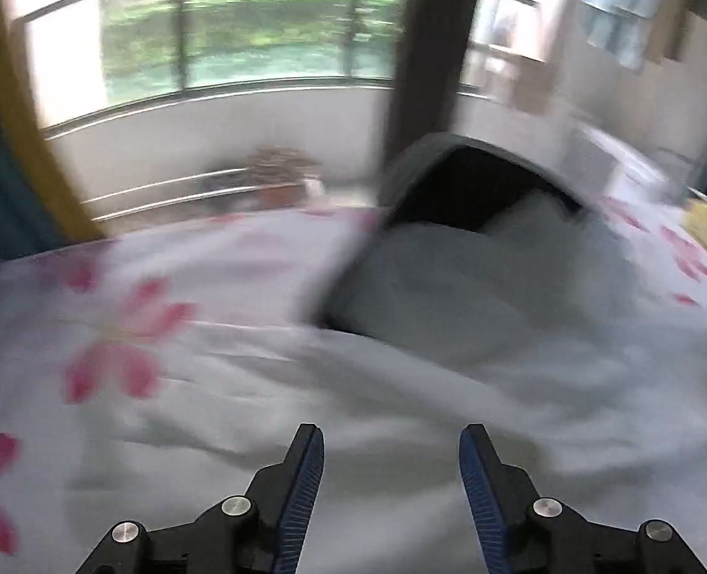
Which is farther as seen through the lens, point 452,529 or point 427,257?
point 427,257

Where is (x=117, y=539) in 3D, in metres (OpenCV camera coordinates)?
(-0.054, 0.053, 0.060)

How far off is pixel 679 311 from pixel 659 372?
0.12 m

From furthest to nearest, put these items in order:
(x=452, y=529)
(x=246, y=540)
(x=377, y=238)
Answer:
(x=377, y=238), (x=452, y=529), (x=246, y=540)

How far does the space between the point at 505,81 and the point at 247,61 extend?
1.23 metres

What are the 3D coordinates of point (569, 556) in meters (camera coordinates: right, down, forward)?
(0.041, 0.051, 0.053)

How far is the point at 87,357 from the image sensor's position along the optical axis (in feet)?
0.70

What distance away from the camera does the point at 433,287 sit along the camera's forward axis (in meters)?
0.24

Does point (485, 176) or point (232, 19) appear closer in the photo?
point (485, 176)

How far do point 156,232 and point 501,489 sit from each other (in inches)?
12.97

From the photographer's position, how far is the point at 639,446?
0.18 metres

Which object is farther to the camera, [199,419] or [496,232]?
[496,232]

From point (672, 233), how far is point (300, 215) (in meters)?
0.48

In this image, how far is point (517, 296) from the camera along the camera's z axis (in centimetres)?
24.8

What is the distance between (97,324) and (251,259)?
0.13m

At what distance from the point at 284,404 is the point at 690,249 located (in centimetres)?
53.6

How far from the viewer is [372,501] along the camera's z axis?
160 mm

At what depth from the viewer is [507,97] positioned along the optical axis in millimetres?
1690

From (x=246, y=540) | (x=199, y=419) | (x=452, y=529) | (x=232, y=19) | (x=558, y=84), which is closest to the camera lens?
(x=246, y=540)

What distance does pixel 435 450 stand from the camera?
18.0cm

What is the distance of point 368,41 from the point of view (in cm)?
150.7

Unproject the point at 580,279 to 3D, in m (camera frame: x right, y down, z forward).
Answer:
(0.159, -0.009, 0.242)

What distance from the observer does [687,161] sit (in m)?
1.27
